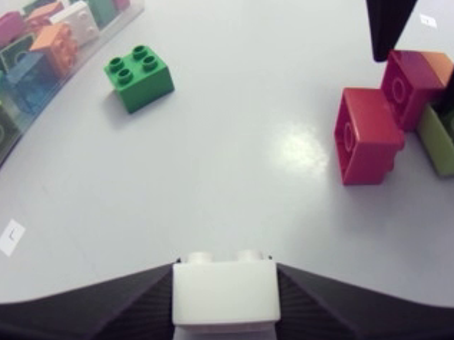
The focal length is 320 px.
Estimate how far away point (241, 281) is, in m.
0.09
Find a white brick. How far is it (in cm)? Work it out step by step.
Position in the image: (227, 296)
Edges: (226, 261), (226, 329)
Apparent size = 329 − 261 = 68 px
True size ≈ 2.1 cm
Depth = focal length × true size / apparent size = 320 × 2.1 / 68 = 9.9 cm
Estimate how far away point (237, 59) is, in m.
0.20
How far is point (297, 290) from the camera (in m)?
0.08
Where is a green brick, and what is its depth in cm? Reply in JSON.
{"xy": [138, 76], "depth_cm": 17.1}
